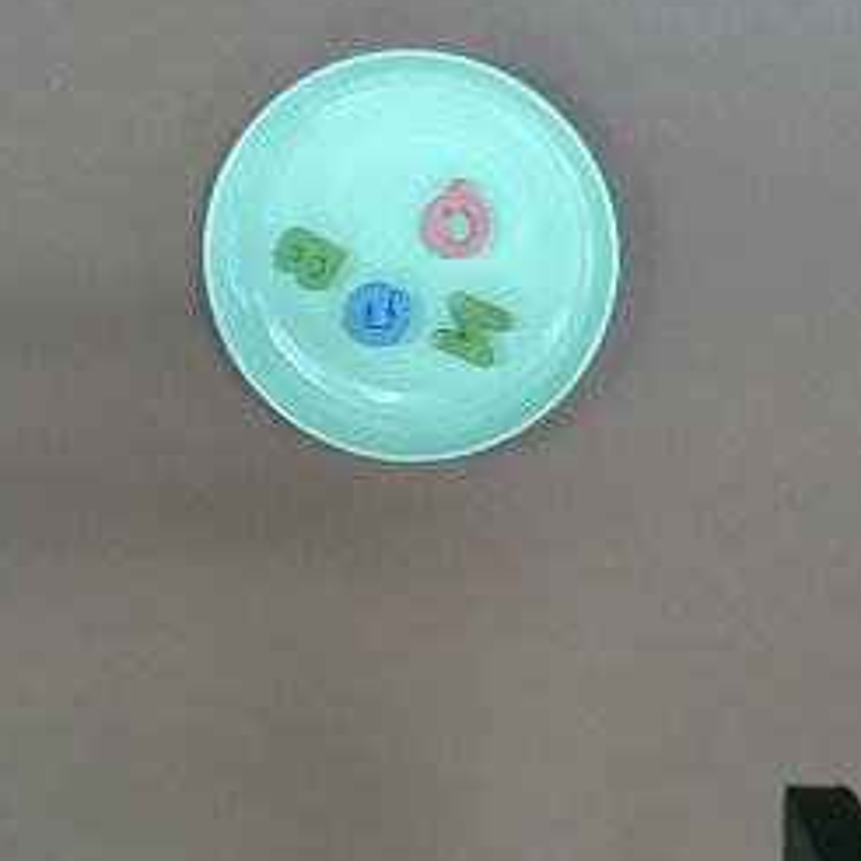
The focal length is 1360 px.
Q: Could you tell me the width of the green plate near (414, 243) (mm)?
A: 198 mm
